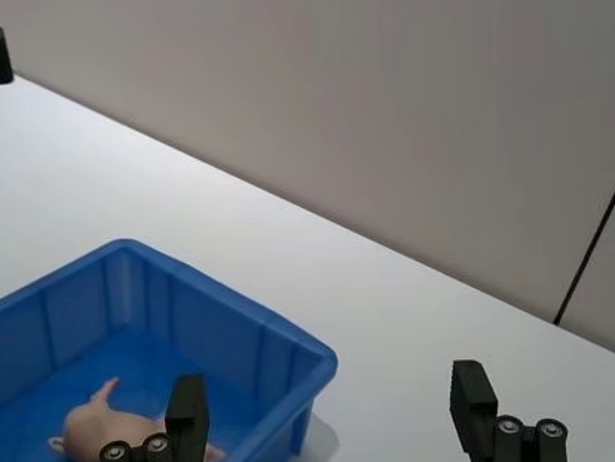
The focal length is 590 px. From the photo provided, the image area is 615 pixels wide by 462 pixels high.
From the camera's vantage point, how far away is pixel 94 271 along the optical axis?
379mm

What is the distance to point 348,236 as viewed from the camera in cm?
56.9

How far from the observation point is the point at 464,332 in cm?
47.3

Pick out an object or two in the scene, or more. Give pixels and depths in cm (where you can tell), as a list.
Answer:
- box (230, 312): 35.9 cm
- pig (131, 434)

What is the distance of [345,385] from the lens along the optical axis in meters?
0.411

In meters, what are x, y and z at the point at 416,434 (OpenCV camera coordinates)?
(0.072, 0.134, 0.383)

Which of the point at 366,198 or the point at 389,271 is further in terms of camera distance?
the point at 366,198

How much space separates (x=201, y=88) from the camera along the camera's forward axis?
63.4 cm

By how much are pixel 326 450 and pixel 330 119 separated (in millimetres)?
310

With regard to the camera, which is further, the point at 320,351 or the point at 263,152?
the point at 263,152

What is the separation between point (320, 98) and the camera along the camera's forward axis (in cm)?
55.3

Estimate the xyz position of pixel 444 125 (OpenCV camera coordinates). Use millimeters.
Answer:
(116, -89, 491)

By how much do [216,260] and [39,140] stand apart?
0.289m

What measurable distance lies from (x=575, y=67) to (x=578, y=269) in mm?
162

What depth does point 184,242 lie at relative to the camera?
1.744 feet

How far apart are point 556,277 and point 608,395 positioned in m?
0.102

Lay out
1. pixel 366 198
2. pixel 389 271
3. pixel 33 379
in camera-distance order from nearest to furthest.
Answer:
pixel 33 379 < pixel 389 271 < pixel 366 198

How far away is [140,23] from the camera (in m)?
0.645
